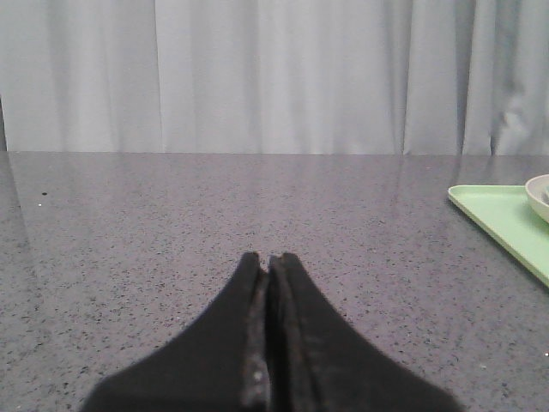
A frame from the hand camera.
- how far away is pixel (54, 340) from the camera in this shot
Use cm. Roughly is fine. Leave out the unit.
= 27
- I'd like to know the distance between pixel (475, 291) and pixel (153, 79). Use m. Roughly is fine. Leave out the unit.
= 0.62
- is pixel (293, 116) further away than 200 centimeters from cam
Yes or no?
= No.
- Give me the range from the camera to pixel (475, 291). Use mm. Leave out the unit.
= 325
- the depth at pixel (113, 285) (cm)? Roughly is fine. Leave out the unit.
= 33
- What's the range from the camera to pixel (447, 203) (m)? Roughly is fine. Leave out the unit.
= 0.52
